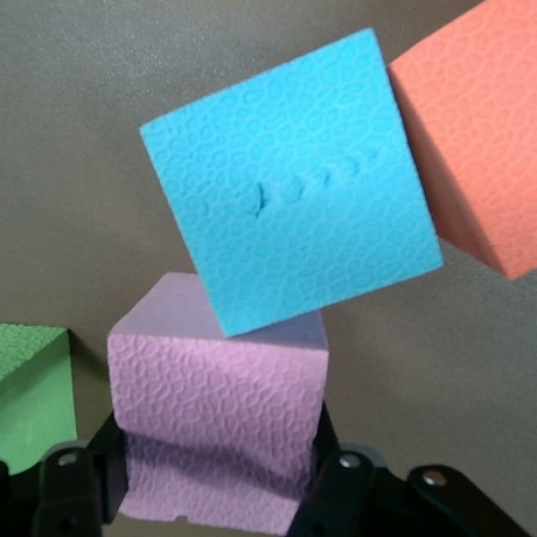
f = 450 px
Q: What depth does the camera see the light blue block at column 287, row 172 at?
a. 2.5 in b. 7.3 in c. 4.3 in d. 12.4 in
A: c.
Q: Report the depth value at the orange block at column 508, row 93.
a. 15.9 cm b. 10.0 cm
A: b.
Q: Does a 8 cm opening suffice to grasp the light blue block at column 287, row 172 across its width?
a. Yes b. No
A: a.
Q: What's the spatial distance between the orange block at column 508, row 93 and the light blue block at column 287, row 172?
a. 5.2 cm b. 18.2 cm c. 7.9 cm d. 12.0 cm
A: a.
